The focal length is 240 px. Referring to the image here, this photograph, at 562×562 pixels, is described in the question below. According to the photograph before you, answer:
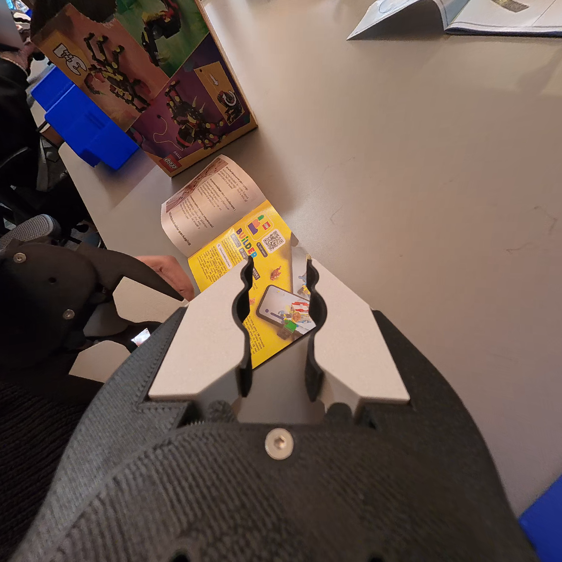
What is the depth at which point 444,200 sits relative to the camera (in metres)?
0.177

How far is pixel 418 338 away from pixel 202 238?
0.207 metres

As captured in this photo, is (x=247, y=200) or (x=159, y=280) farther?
(x=247, y=200)

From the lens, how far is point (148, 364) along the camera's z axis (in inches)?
2.78

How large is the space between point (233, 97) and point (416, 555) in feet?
1.136

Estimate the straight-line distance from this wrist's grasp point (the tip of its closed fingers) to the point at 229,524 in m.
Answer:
0.126

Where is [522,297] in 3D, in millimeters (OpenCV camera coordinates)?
(142, 10, 138)

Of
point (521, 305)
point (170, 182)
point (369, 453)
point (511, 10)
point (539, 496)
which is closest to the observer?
point (369, 453)

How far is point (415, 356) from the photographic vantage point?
0.074m

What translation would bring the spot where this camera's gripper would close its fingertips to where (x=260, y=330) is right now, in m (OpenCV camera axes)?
(-0.016, 0.054, 0.039)

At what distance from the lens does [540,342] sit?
5.05 inches

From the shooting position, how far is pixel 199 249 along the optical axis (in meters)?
0.244

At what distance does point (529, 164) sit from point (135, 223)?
40.5 cm

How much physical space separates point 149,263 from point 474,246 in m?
0.243

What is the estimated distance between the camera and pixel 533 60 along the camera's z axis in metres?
0.192

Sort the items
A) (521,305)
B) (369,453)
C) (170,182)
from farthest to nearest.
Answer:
(170,182)
(521,305)
(369,453)

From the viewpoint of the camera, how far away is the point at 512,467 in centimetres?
11.5

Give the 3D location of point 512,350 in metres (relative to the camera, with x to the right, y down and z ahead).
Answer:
(0.129, 0.039, 0.131)

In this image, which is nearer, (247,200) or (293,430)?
(293,430)

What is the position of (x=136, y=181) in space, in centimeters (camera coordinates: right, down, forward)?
(-22.5, -15.6, 36.7)

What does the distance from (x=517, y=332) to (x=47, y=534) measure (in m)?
0.198

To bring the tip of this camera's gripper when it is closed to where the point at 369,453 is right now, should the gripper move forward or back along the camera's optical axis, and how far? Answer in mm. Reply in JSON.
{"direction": "back", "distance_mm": 104}

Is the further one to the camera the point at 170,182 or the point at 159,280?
the point at 170,182

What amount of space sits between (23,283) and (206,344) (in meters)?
0.139

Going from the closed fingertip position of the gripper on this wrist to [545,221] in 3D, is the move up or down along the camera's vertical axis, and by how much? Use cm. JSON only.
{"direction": "up", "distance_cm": 2.3}

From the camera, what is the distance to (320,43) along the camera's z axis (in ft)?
1.042

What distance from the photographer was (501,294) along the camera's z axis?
0.469 ft
